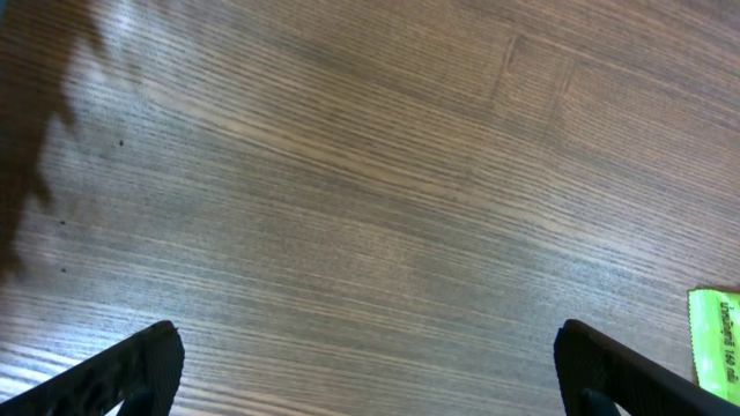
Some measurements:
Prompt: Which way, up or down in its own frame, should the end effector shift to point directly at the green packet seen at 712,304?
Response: down

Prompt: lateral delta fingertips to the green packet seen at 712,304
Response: right by 20.6 centimetres

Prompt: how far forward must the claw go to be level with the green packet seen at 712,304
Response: approx. 10.5 centimetres

